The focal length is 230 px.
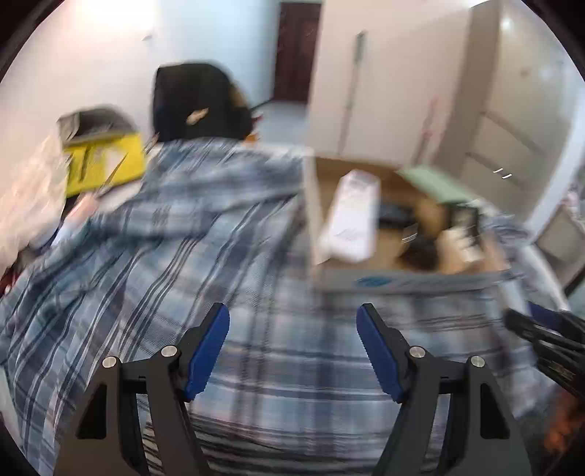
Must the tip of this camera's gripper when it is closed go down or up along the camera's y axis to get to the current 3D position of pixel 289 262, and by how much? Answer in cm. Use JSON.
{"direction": "up", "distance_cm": 2.1}

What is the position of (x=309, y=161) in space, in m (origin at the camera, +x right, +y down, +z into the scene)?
(0.021, -0.103, 0.256)

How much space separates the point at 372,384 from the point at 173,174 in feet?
1.110

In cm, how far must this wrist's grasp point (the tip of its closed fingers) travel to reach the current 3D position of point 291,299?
5.2

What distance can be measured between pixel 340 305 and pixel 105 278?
22.5 centimetres

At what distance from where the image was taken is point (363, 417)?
0.386ft

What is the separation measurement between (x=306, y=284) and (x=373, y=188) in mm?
143

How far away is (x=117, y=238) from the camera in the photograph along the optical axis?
0.177 metres

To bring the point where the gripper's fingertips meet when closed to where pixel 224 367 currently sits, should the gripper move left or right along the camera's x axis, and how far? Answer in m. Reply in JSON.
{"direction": "left", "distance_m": 0.046}

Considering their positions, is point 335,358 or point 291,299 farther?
point 291,299

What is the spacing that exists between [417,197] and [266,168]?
234mm

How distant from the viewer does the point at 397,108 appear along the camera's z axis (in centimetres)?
113.5

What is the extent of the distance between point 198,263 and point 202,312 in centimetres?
5.0

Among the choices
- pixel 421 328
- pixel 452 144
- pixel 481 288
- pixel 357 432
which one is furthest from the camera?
pixel 452 144

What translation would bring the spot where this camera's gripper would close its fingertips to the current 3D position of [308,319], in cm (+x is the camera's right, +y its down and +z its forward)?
(1.3, 2.2, 4.0)

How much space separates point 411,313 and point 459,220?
136mm

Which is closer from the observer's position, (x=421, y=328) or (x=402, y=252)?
(x=421, y=328)

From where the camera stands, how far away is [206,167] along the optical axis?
0.292 m

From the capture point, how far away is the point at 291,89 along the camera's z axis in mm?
3322

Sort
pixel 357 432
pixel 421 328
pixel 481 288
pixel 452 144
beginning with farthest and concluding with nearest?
pixel 452 144, pixel 481 288, pixel 421 328, pixel 357 432

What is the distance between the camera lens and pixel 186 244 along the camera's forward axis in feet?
0.678

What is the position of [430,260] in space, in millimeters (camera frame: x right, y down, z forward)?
(141, 14, 199)

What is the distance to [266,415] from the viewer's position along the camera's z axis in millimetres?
116

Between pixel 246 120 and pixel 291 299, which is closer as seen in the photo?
pixel 291 299

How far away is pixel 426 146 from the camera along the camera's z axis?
1236 mm

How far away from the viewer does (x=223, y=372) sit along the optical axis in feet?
0.423

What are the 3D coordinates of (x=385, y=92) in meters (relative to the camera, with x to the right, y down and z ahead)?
(0.596, -0.984, 1.090)
